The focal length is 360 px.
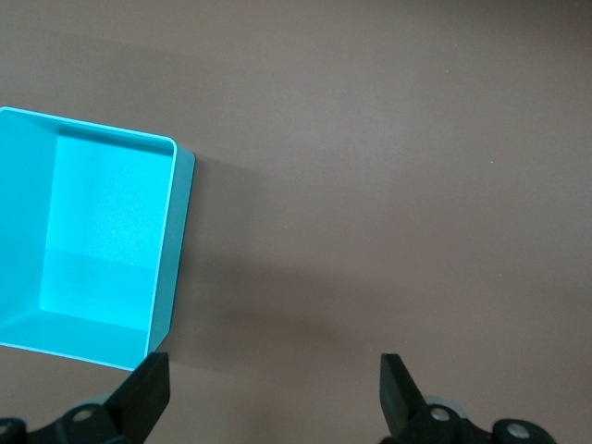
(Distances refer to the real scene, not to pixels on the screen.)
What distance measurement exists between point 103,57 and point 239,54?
0.212 meters

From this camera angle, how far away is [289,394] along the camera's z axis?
0.591 meters

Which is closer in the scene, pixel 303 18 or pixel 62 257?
pixel 303 18

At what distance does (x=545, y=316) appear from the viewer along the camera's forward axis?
0.560m

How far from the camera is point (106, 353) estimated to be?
507 mm

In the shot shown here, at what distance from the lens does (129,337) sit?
0.559 meters

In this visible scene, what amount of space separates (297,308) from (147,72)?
436 millimetres

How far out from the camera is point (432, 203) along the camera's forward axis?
550 millimetres

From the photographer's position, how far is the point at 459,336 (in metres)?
0.569

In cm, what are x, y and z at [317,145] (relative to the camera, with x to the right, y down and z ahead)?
(2.9, -12.3, 54.9)

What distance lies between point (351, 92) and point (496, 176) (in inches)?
9.97

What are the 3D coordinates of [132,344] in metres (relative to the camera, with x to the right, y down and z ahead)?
(-0.252, 0.180, 0.541)

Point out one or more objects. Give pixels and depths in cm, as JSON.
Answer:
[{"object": "robots", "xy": [400, 403], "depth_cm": 12.0}]

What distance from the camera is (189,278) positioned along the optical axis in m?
0.578

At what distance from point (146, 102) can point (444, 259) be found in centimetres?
52.4

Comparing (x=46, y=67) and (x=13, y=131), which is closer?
(x=13, y=131)

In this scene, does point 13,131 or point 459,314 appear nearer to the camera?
point 13,131

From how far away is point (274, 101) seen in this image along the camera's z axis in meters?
0.545
